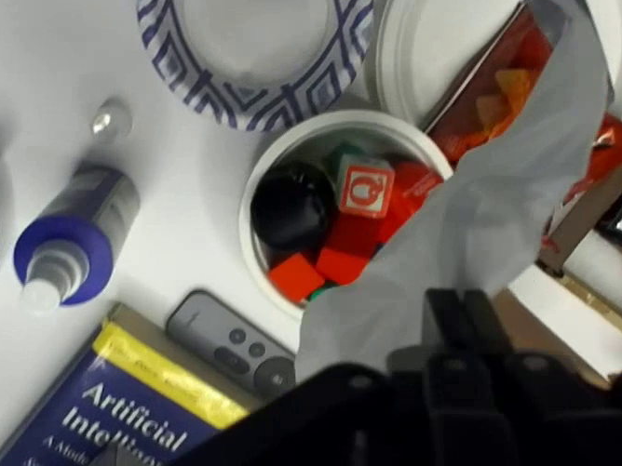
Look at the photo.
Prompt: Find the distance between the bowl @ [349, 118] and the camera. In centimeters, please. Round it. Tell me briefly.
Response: Its depth is about 45 cm.

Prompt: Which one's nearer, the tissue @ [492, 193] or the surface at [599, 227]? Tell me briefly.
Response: The tissue @ [492, 193], it seems.

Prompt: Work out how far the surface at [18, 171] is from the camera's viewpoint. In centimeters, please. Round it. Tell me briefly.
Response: That's 48 cm.

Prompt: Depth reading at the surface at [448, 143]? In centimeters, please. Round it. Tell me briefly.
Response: Its depth is about 47 cm.

